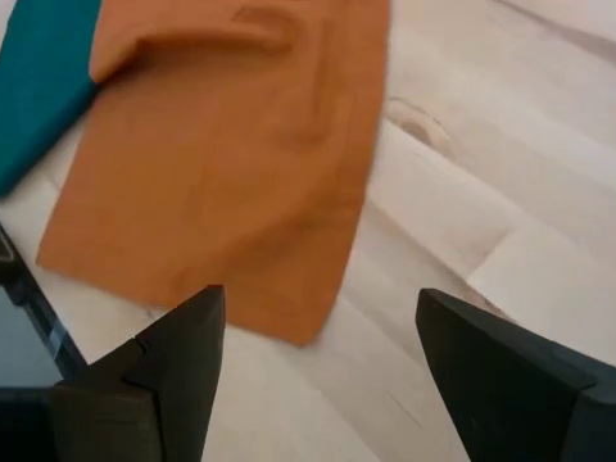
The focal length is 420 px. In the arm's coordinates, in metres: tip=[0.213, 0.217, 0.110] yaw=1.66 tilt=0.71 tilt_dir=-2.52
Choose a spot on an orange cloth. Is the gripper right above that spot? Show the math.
Orange cloth: pixel (229, 153)
Where the gripper would land: (389, 319)
Error right in the image ≈ -0.096 m
Error up in the image ≈ 0.107 m
Image right, in the arm's axes = (cos(yaw), sin(yaw)) = (cos(1.66), sin(1.66)) = (-0.089, 0.996)
Image up, in the arm's axes = (-sin(yaw), cos(yaw)) = (-0.996, -0.089)
Move = error right × image right + error up × image up = -0.096 × (-0.089, 0.996) + 0.107 × (-0.996, -0.089) = (-0.098, -0.105) m
Target = tip + move = (0.213, 0.217) + (-0.098, -0.105) = (0.115, 0.112) m
Length of the move = √((-0.098)² + (-0.105)²) = 0.144 m
Lined up (within 0.02 m)? 0.144 ≥ 0.02, so no
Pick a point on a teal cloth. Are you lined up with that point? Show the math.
Teal cloth: pixel (37, 89)
Where the gripper would land: (389, 319)
Error right in the image ≈ -0.281 m
Error up in the image ≈ 0.195 m
Image right, in the arm's axes = (cos(yaw), sin(yaw)) = (cos(1.66), sin(1.66)) = (-0.089, 0.996)
Image up, in the arm's axes = (-sin(yaw), cos(yaw)) = (-0.996, -0.089)
Move = error right × image right + error up × image up = -0.281 × (-0.089, 0.996) + 0.195 × (-0.996, -0.089) = (-0.169, -0.297) m
Target = tip + move = (0.213, 0.217) + (-0.169, -0.297) = (0.044, -0.080) m
Length of the move = √((-0.169)² + (-0.297)²) = 0.342 m
Lined up (within 0.02 m)? 0.342 ≥ 0.02, so no
